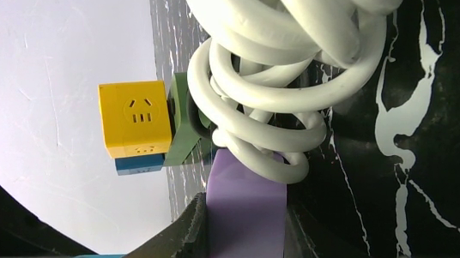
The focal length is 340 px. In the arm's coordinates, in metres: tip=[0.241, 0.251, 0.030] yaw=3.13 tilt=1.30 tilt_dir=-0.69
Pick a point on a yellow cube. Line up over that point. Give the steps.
Yellow cube: at (133, 107)
Spot straight below the gripper: (298, 195)
Error right in the picture ≈ -0.191 m
Error up in the picture ≈ 0.032 m
Picture right, in the arm's axes = (cos(yaw), sin(yaw)) = (cos(3.13), sin(3.13)) = (-1.000, 0.012)
Picture up, in the arm's axes = (-sin(yaw), cos(yaw)) = (-0.012, -1.000)
Move = error right * picture right + error up * picture up = -0.191 * (-1.000, 0.012) + 0.032 * (-0.012, -1.000) = (0.191, -0.034) m
Target = tip + move = (0.241, 0.251) + (0.191, -0.034) = (0.432, 0.217) m
Distance to move = sqrt(0.191^2 + (-0.034)^2) = 0.194 m
Lined up to begin with (within 0.02 m)? 0.194 >= 0.02, so no
